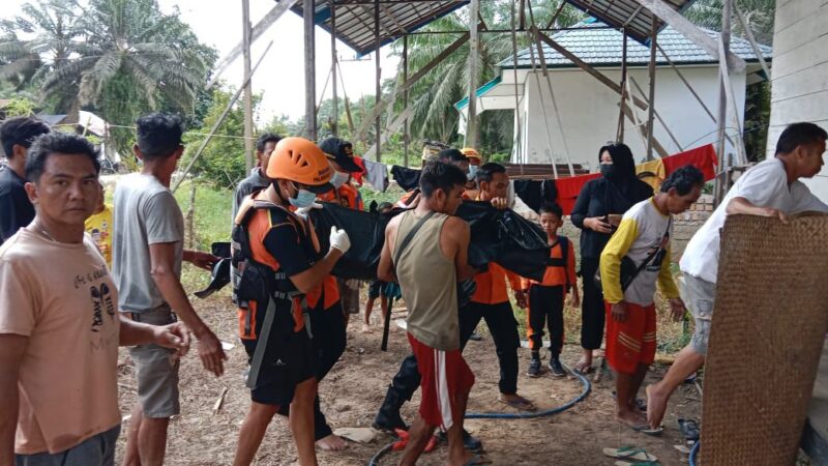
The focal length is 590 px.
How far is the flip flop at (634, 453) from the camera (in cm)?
372.1
